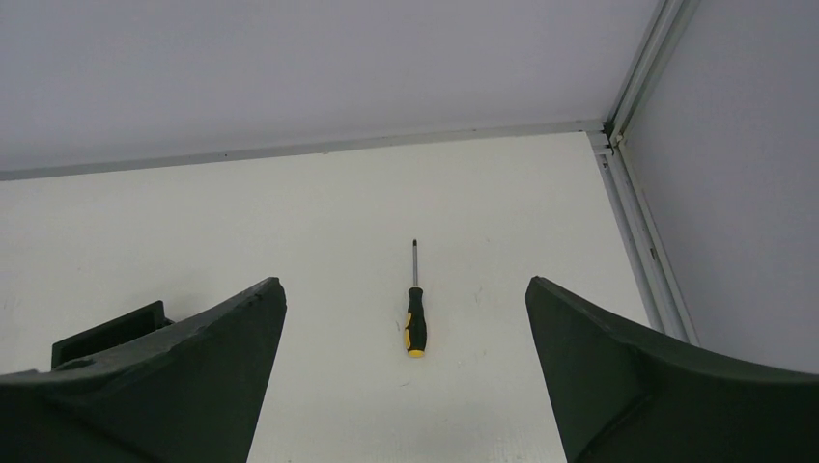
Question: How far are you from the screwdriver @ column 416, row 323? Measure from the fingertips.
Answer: About 33.7 cm.

